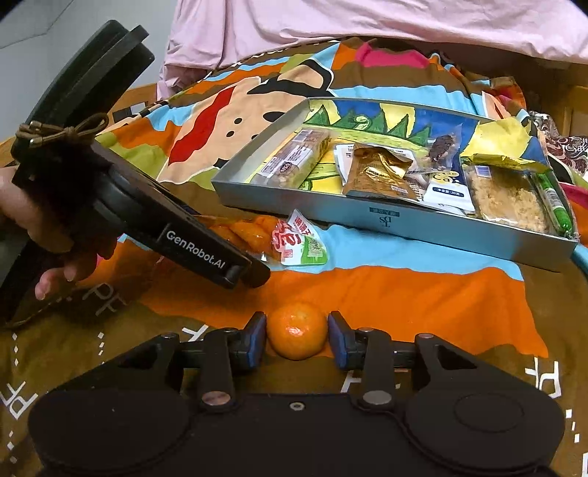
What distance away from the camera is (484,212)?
0.187 metres

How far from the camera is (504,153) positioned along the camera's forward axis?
269 mm

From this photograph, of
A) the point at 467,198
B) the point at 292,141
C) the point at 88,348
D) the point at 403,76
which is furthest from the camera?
the point at 403,76

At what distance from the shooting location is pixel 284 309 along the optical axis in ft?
0.494

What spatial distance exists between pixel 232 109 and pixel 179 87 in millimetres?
461

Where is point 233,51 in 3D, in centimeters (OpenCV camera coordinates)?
(-19.2, -60.6, 64.6)

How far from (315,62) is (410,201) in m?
0.406

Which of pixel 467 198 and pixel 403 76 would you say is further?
pixel 403 76

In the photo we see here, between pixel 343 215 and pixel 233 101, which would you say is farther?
pixel 233 101

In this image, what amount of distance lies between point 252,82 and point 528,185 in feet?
1.580

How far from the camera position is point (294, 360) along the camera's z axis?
0.142 m

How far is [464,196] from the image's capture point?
0.655ft

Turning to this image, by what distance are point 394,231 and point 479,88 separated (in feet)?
1.334

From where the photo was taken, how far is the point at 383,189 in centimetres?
20.6

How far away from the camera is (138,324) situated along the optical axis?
0.160m

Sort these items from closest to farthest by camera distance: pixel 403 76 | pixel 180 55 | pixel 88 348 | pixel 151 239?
pixel 151 239
pixel 88 348
pixel 403 76
pixel 180 55

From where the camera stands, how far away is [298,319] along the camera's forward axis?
14.3 centimetres

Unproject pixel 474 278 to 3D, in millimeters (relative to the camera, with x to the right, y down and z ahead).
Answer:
(110, 16, 144)

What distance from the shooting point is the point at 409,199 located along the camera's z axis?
0.625 ft

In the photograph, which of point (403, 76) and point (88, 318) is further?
point (403, 76)

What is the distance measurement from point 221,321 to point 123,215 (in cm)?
9.4

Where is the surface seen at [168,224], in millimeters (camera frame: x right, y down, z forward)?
(-52, -12, 103)

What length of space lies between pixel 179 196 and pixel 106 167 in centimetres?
22.1
